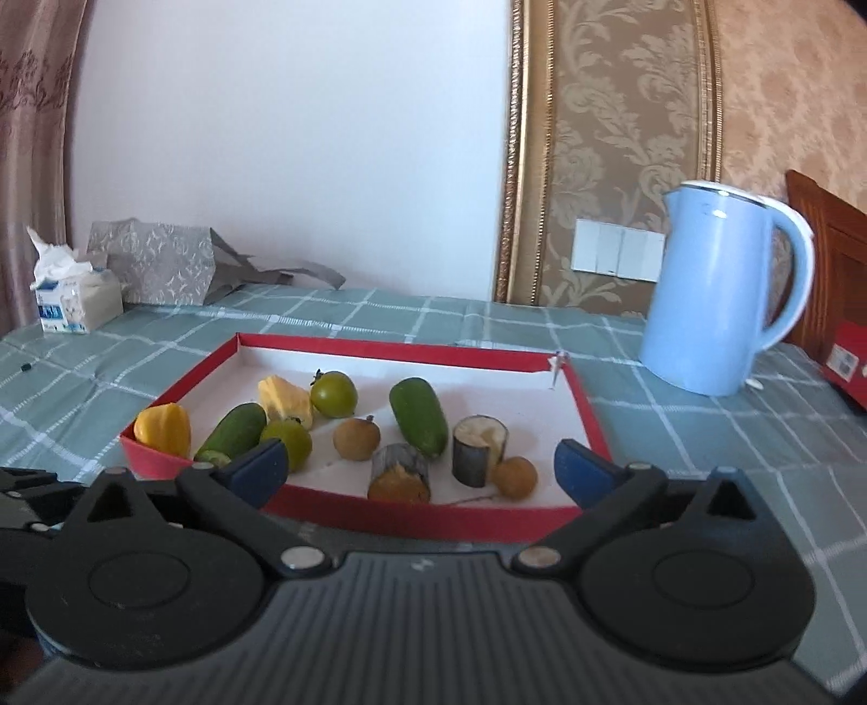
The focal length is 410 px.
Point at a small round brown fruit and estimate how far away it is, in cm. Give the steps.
Pixel: (356, 436)
Opposite edges: (333, 442), (380, 436)
Apparent span = sqrt((380 - 333)**2 + (442 - 436)**2) = 47 px
Actual span ~ 3.2 cm
Distance from the camera = focal length * actual span / apparent span = 410 * 3.2 / 47 = 27.9 cm
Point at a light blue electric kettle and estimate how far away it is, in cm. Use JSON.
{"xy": [705, 331], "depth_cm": 36.5}
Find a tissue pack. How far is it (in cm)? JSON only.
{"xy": [73, 304], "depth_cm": 41.1}
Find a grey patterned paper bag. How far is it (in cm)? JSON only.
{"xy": [161, 263], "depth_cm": 52.4}
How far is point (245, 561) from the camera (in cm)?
5.3
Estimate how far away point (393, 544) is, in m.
0.203
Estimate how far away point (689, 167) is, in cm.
55.8
